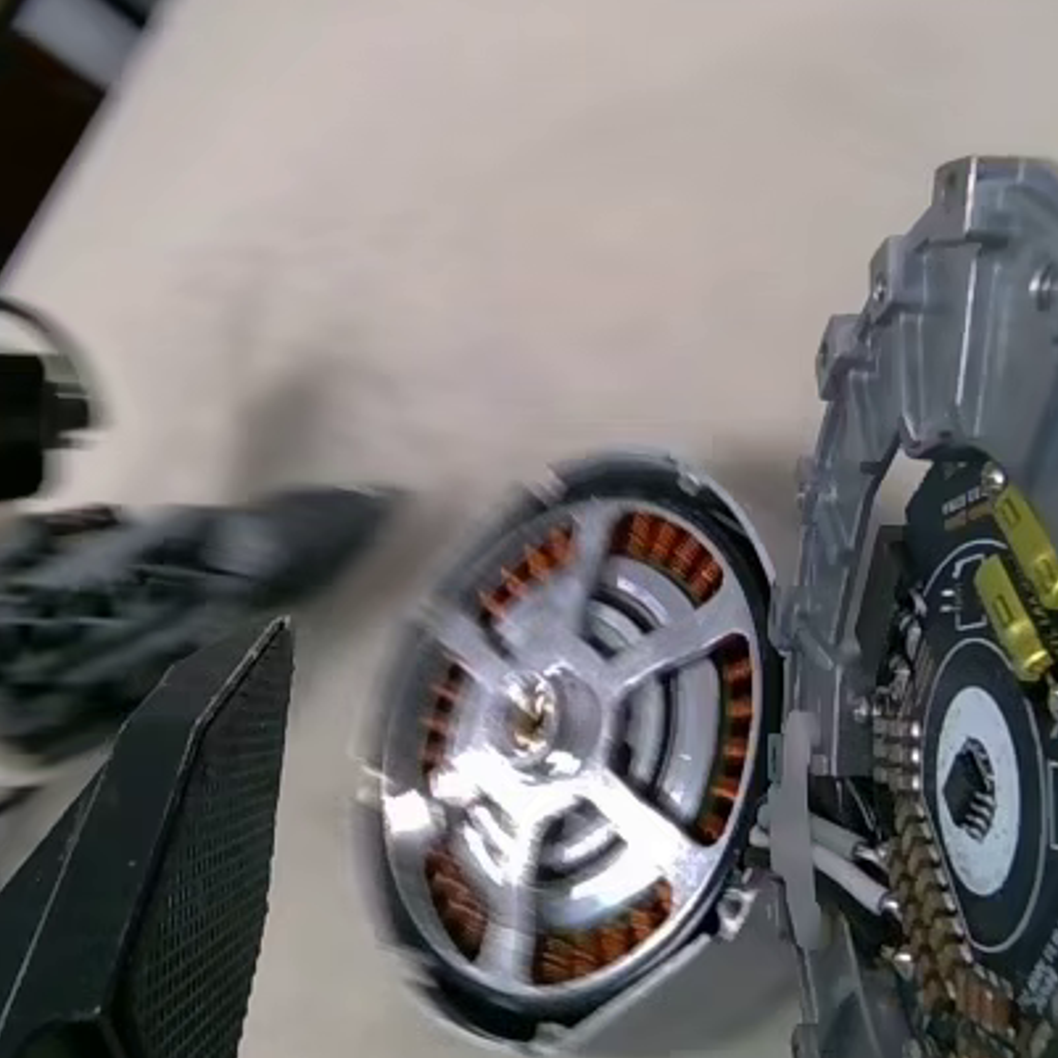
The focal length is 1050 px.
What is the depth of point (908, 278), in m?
0.096
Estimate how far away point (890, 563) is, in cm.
11.1
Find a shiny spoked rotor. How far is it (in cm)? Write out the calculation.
Pixel: (573, 724)
Endpoints: (549, 1019), (595, 478)
Apparent size = √((595 − 549)² + (1019 − 478)²) = 543 px
Physical size ≈ 7.9 cm
Distance from the camera = focal length × physical size ÷ apparent size = 1050 × 7.9 ÷ 543 = 15.3 cm
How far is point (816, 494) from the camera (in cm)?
12.6
